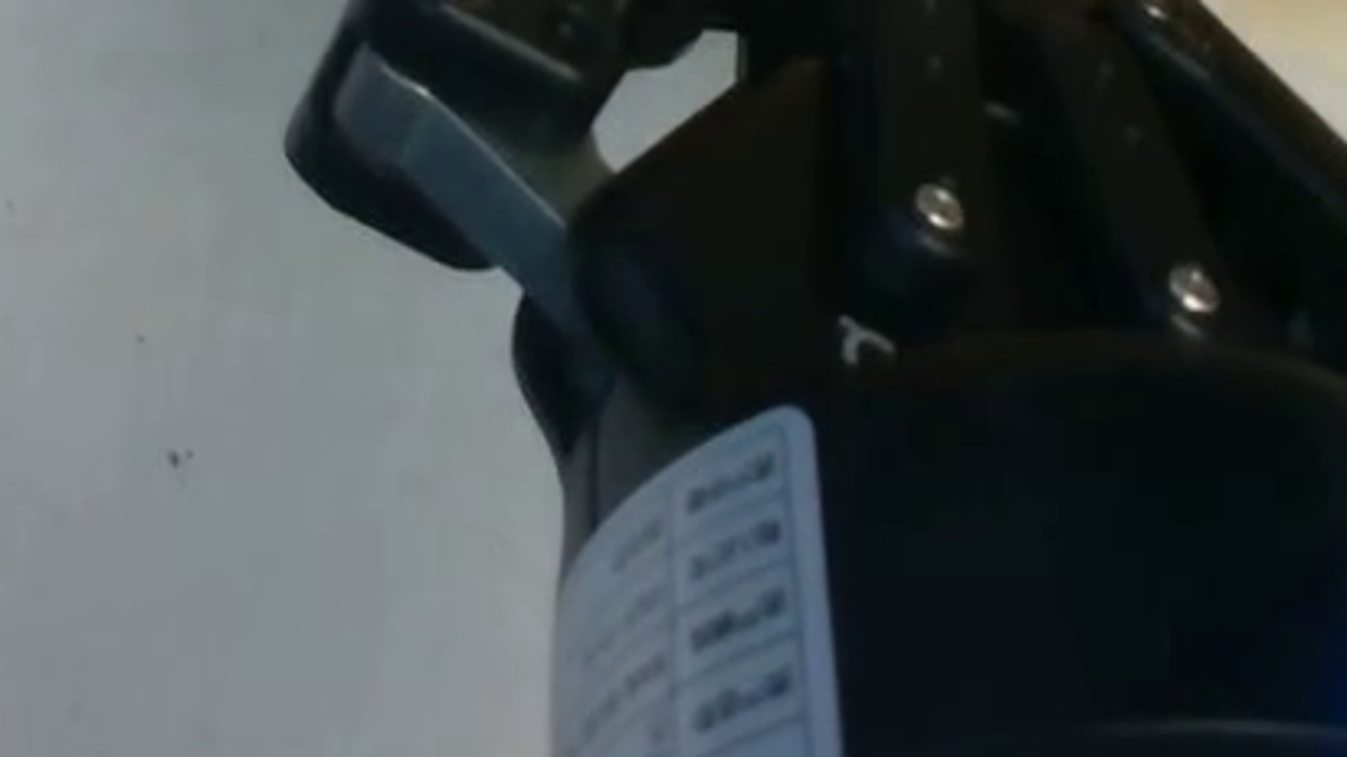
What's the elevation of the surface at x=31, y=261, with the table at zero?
Around 0.0 cm.
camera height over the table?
Around 44.8 cm.
